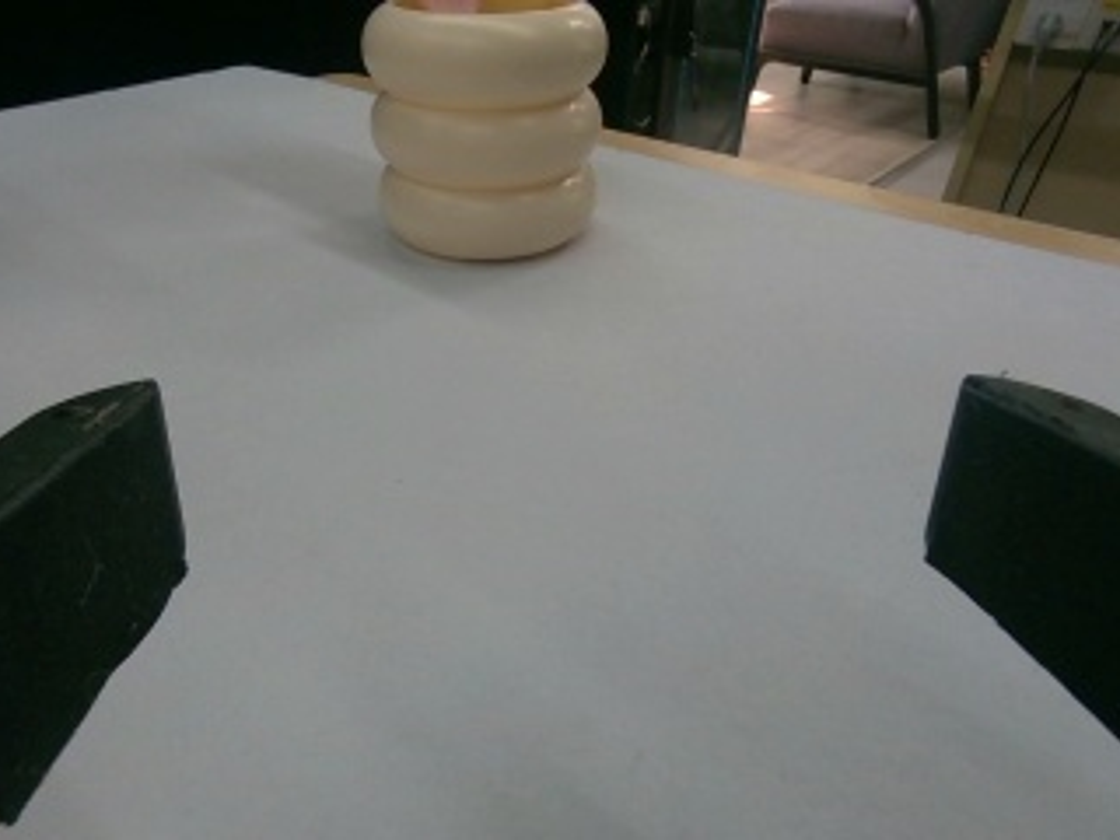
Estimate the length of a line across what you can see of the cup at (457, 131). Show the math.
Real size ≈ 9.7 cm
Endpoints: (372, 131), (600, 131)
Size in pixels = 600 − 372 = 228 px
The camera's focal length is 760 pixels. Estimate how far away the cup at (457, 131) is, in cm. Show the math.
Depth = focal length × real size ÷ size in pixels = 760 × 9.7 ÷ 228 = 32.3 cm
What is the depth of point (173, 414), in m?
0.246
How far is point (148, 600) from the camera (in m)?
0.082
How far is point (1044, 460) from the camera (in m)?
0.066
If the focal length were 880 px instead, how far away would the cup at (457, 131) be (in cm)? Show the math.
Depth = focal length × real size ÷ size in pixels = 880 × 9.7 ÷ 228 = 37.4 cm
